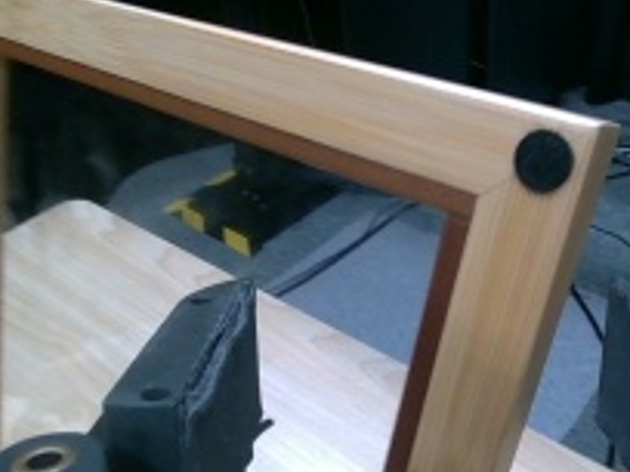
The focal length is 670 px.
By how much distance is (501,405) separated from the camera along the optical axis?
126mm

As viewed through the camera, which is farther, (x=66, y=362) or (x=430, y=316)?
(x=66, y=362)

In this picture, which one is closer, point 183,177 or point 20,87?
point 183,177

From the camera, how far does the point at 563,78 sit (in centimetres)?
192.4

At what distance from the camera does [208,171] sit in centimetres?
17.8

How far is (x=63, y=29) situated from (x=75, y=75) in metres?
0.013

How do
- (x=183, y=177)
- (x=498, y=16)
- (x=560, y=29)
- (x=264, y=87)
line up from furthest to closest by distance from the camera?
(x=560, y=29), (x=498, y=16), (x=183, y=177), (x=264, y=87)

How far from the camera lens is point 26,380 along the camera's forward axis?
10.36 inches

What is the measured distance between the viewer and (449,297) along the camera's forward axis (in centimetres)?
13.1

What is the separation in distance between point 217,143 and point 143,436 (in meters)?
0.112

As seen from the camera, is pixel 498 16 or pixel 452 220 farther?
pixel 498 16

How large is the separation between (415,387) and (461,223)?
0.036 metres

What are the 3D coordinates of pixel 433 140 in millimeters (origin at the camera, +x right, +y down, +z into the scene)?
(23, -18, 130)

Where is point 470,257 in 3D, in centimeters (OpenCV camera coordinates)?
(3.0, 0.4, 12.7)

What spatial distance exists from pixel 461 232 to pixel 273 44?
0.061 m

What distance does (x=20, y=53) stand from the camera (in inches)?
8.64

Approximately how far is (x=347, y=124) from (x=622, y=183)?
67.68 inches

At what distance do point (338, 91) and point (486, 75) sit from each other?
1.477 m

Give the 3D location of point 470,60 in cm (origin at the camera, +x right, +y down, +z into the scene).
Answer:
(35.1, -39.2, 150.0)

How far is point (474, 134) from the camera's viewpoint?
124 mm

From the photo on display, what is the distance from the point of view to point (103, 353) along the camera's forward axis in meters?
0.229

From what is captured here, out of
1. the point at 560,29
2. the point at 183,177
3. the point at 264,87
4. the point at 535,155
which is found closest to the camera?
the point at 535,155

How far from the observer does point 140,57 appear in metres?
0.181
